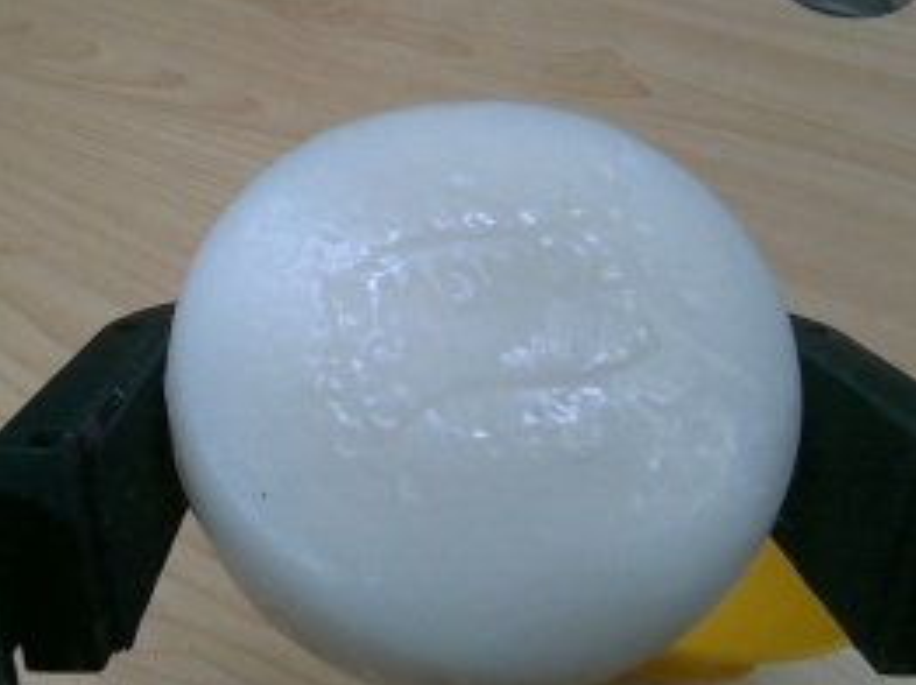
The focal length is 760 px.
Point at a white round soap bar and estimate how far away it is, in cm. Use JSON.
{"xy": [484, 375], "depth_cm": 7.1}
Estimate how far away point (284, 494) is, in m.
0.069
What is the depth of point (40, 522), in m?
0.067
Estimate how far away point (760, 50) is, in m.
0.272
